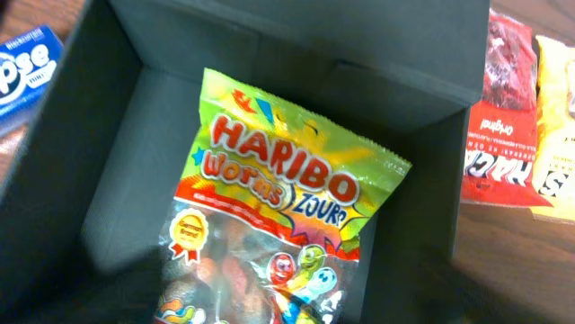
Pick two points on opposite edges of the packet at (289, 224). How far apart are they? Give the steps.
Actual size ~ 12.2 cm
Opposite edges: (175, 193), (359, 244)
Size in the image = sqrt((359 - 175)**2 + (244 - 193)**2) = 191 px
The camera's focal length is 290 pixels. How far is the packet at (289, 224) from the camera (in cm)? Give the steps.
Depth = focal length * actual size / size in the image = 290 * 12.2 / 191 = 18.5 cm
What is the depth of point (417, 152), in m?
0.189
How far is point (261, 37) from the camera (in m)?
0.144
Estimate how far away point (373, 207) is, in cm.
19.5
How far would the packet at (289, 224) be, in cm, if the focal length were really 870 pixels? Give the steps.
Depth = focal length * actual size / size in the image = 870 * 12.2 / 191 = 55.6 cm
